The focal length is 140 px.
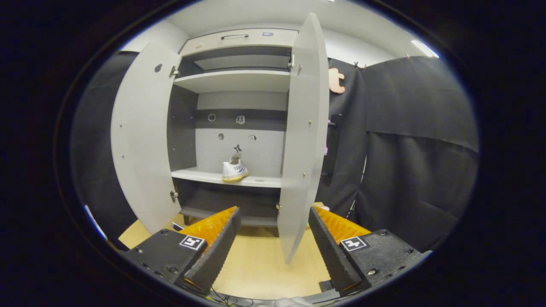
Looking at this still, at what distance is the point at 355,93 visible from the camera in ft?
2.942

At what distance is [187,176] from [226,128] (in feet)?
1.160

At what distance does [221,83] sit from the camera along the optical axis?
0.462m

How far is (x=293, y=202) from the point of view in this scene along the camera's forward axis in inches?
11.44

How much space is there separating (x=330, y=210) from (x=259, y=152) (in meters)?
0.943

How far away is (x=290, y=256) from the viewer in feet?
0.876

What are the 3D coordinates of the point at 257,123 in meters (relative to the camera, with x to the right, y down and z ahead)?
(-0.080, -0.198, 0.688)

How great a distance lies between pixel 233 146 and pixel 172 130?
13.42 inches

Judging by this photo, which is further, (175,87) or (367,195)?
(367,195)

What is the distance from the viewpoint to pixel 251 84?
0.493 m

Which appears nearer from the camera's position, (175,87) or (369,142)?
(175,87)

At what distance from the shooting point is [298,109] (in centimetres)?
28.6

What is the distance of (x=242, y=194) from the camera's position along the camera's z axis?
28.41 inches

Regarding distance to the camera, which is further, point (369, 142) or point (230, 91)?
point (369, 142)

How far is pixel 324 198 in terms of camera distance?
108.9 centimetres

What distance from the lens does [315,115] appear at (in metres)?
0.189

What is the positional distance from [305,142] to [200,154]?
67.1 cm

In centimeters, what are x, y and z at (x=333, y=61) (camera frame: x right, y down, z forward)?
(52.3, -94.3, 83.0)

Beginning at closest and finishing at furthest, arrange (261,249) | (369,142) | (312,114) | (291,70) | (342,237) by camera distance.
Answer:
(342,237), (312,114), (291,70), (261,249), (369,142)

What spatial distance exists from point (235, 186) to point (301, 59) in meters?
0.742

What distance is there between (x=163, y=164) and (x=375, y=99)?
1426 millimetres

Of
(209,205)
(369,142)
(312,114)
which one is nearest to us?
(312,114)

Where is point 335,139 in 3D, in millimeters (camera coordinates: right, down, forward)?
(483, -150, 978)
